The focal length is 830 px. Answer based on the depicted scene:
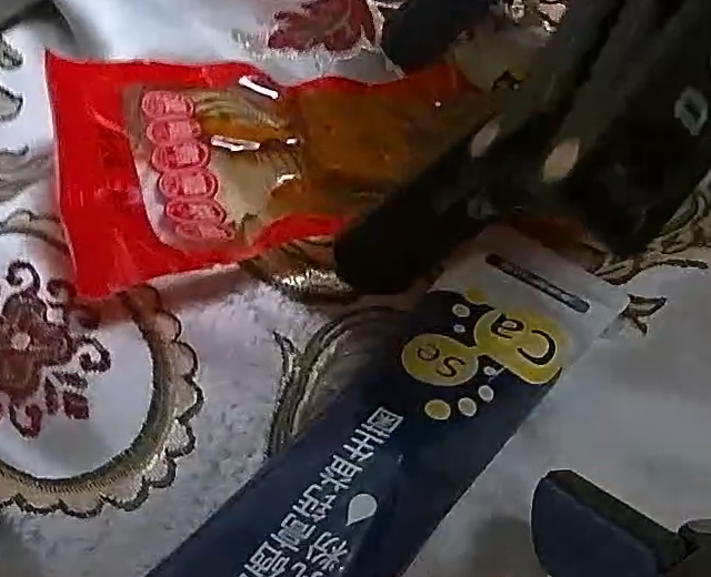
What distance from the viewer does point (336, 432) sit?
0.16m

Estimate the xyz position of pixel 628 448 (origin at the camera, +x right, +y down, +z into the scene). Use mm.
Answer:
(60, 35, 174)

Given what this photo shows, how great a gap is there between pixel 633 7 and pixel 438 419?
86 mm

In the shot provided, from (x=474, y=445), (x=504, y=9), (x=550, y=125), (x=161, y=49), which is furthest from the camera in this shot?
(x=504, y=9)

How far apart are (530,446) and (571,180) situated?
0.07 m

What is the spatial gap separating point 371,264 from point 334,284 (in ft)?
0.06

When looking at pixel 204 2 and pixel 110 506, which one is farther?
pixel 204 2

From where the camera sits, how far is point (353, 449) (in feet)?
0.51

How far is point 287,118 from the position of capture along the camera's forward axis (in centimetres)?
21.4

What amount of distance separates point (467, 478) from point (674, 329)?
0.07m

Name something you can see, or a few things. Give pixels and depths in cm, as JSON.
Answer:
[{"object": "long dark blue sachet", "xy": [344, 514], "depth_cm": 14.6}]

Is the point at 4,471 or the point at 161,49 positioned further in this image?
the point at 161,49

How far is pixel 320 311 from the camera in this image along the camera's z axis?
0.18m

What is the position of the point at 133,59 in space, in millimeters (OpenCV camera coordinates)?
(-63, -66, 227)

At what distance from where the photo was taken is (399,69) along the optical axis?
0.780 ft

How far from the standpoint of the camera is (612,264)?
0.21 m

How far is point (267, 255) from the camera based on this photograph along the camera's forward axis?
0.19 metres

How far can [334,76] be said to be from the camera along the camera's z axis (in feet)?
0.75
